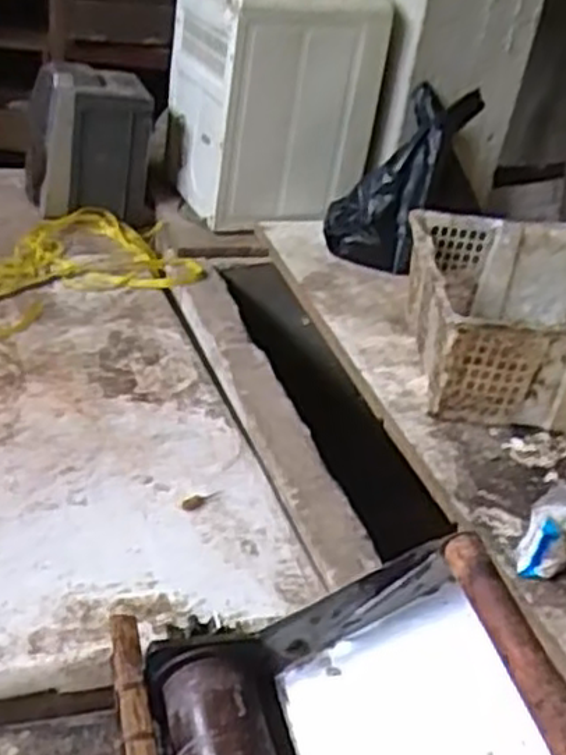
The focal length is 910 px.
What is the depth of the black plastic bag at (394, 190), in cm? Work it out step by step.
Endpoints: (478, 89), (351, 262)
True size ≈ 37.5 cm
Size in the image = √((478 − 351)² + (262 − 89)²) = 215 px
Depth = focal length × true size ÷ size in the image = 910 × 37.5 ÷ 215 = 158.7 cm
